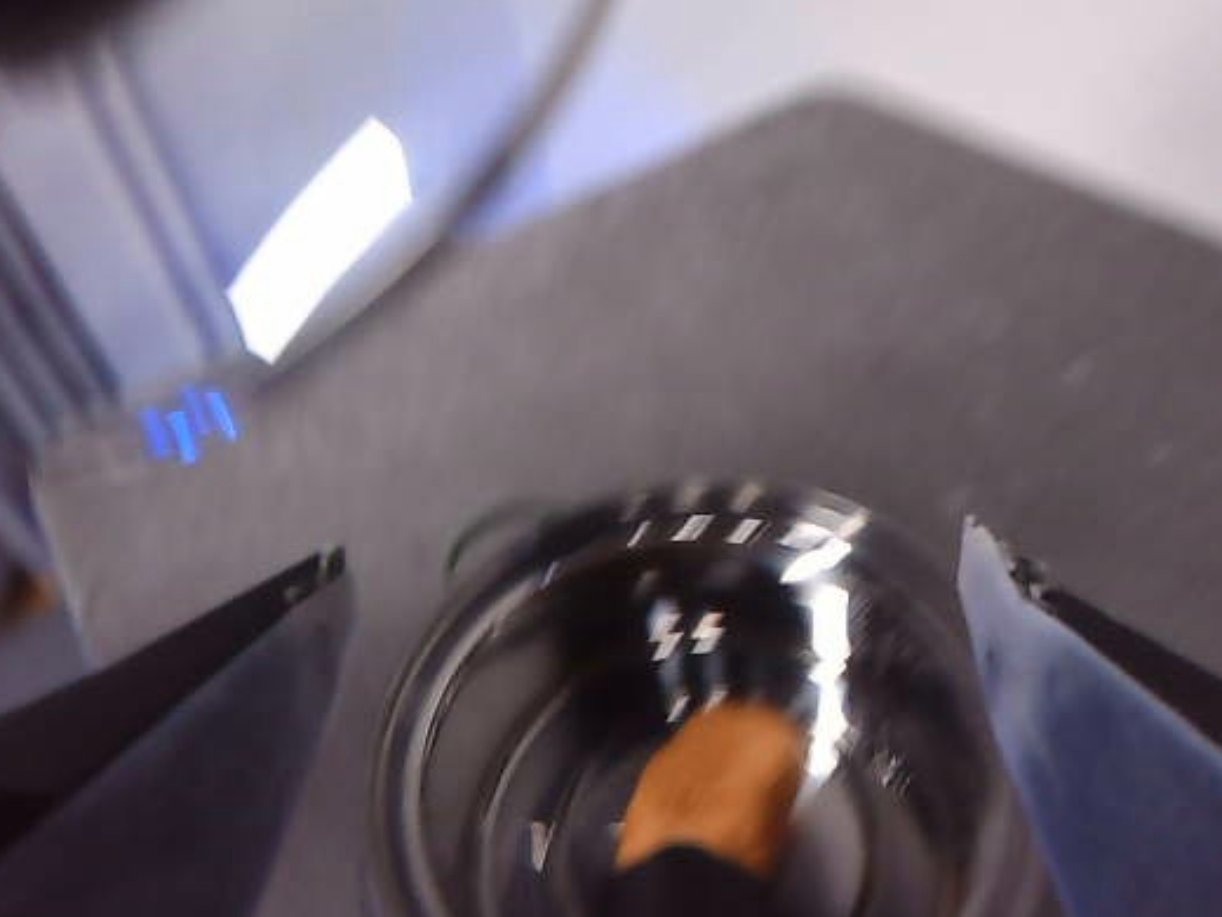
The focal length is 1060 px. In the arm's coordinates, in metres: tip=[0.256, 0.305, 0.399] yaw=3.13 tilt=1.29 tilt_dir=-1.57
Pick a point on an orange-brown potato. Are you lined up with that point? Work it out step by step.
Orange-brown potato: at (706, 786)
Spot straight below the gripper: below the picture
Gap right in the picture ≈ 0.004 m
Gap up in the picture ≈ 0.139 m
Picture right, in the arm's axes = (cos(yaw), sin(yaw)) = (cos(3.13), sin(3.13)) = (-1.000, 0.012)
Picture up, in the arm's axes = (-sin(yaw), cos(yaw)) = (-0.012, -1.000)
Move = gap right × picture right + gap up × picture up = 0.004 × (-1.000, 0.012) + 0.139 × (-0.012, -1.000) = (-0.006, -0.139) m
Goal = tip + move = (0.256, 0.305) + (-0.006, -0.139) = (0.250, 0.166) m
Length of the move = √((-0.006)² + (-0.139)²) = 0.139 m
Lined up (within 0.02 m)? 0.139 ≥ 0.02, so no
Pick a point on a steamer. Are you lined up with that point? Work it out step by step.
Steamer: at (485, 753)
Spot straight below the gripper: below the picture
Gap right in the picture ≈ -0.088 m
Gap up in the picture ≈ 0.170 m
Picture right, in the arm's axes = (cos(yaw), sin(yaw)) = (cos(3.13), sin(3.13)) = (-1.000, 0.012)
Picture up, in the arm's axes = (-sin(yaw), cos(yaw)) = (-0.012, -1.000)
Move = gap right × picture right + gap up × picture up = -0.088 × (-1.000, 0.012) + 0.170 × (-0.012, -1.000) = (0.086, -0.171) m
Goal = tip + move = (0.256, 0.305) + (0.086, -0.171) = (0.342, 0.134) m
Length of the move = √(0.086² + (-0.171)²) = 0.191 m
Lined up (within 0.02 m)? 0.191 ≥ 0.02, so no
